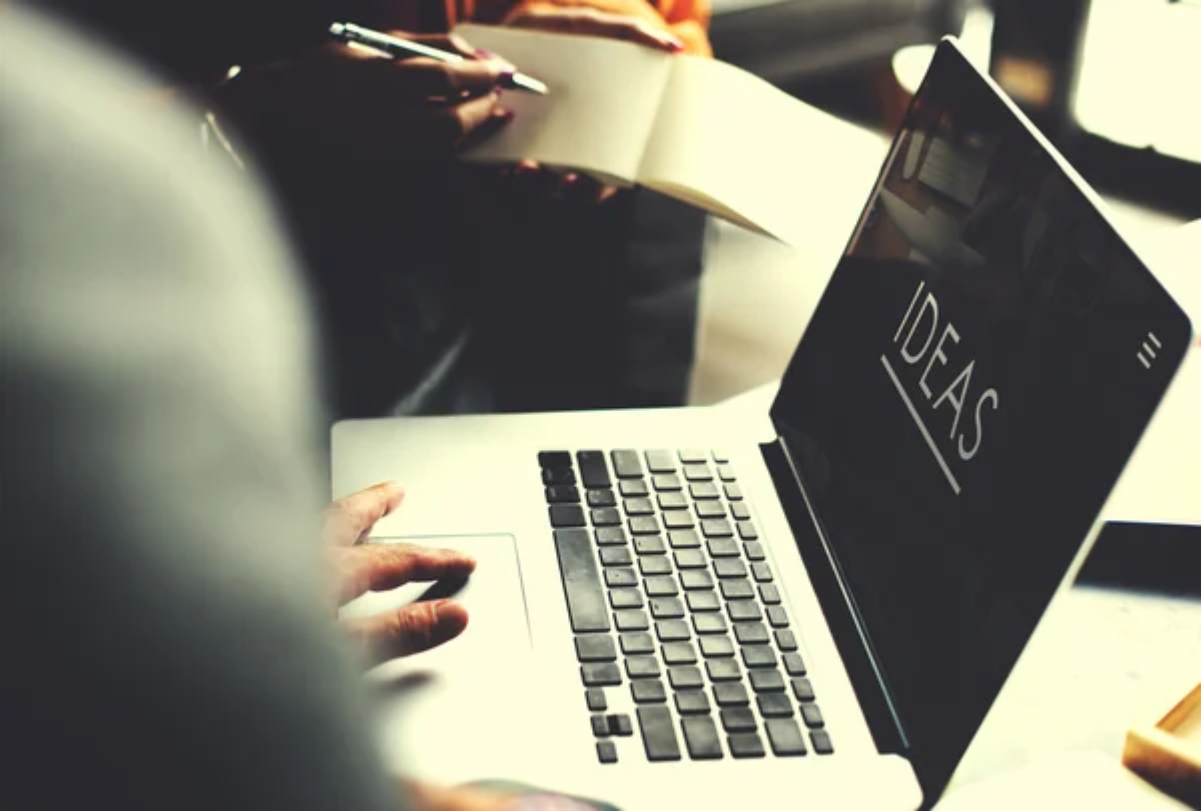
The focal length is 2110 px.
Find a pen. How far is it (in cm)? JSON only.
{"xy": [421, 51], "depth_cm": 128.2}
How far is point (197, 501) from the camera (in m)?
0.67
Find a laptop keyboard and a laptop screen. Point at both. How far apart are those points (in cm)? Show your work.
Laptop keyboard: at (675, 607), depth ≈ 102.9 cm
Laptop screen: at (971, 397), depth ≈ 98.7 cm
Difference across the image ≈ 17.1 cm
Depth difference = 102.9 - 98.7 = 4.2 cm
Total distance = sqrt(difference across the image^2 + depth difference^2) = sqrt(17.1^2 + 4.2^2) = 17.6 cm
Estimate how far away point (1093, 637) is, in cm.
104.7
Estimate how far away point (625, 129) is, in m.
1.27
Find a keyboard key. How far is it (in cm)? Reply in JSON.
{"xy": [581, 581], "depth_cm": 104.8}
